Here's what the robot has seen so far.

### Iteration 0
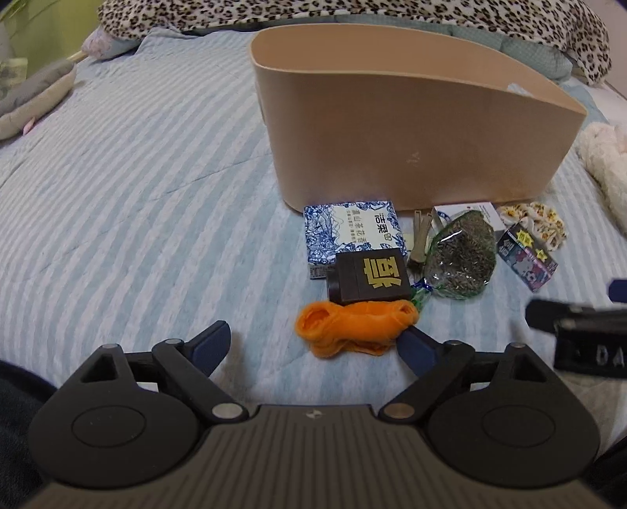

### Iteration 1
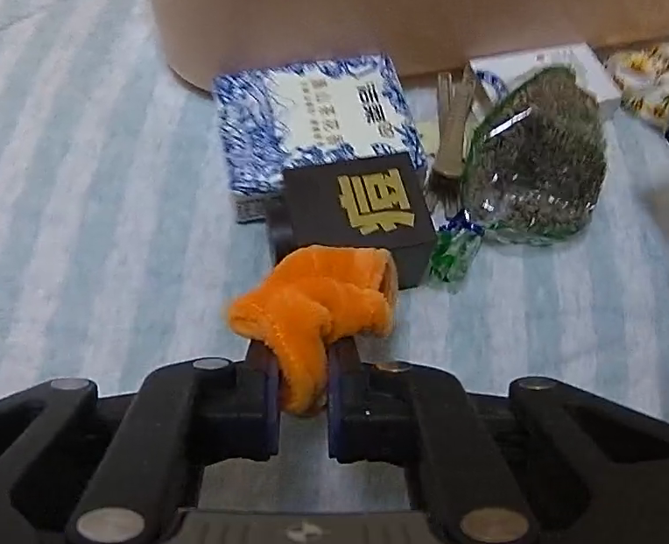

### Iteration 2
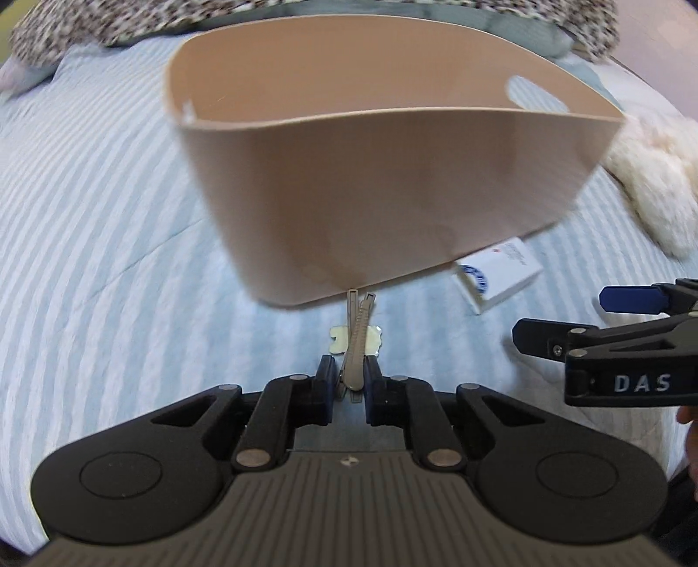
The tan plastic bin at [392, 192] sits 11.8cm from the camera.
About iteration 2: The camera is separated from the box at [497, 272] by 18.7cm.
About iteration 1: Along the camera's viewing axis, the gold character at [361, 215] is 18.3cm out.
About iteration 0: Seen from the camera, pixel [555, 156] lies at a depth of 18.4cm.
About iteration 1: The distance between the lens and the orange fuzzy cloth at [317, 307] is 13.3cm.
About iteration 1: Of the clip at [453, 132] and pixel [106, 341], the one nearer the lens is pixel [106, 341].
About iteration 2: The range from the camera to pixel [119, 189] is 21.3cm.
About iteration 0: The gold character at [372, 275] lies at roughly 16.0cm from the camera.
